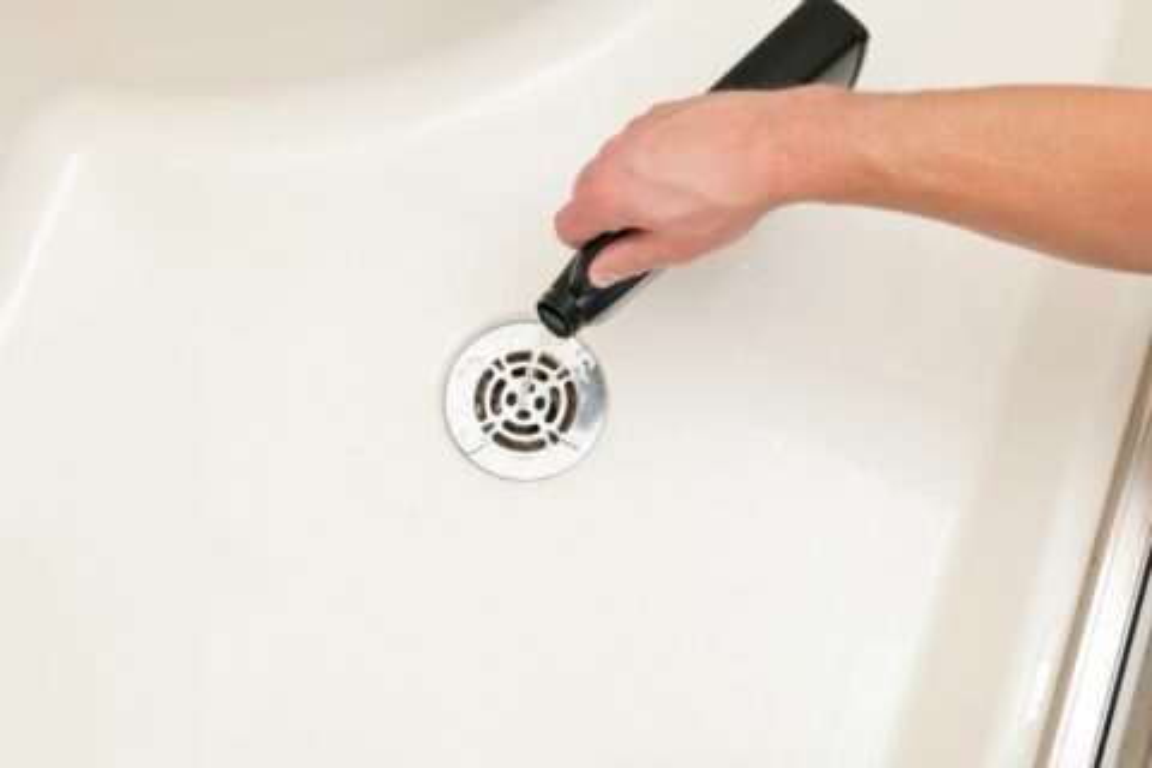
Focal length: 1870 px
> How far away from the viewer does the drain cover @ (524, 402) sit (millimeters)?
Maybe 991 mm.
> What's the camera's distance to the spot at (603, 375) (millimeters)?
Maybe 983 mm.
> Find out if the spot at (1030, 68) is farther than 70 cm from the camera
yes
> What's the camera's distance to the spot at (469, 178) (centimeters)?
It's roughly 99.7 cm from the lens.
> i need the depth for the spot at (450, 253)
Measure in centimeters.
It's roughly 99.6 cm from the lens.
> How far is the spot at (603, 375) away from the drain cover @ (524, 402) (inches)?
Around 1.8 in.
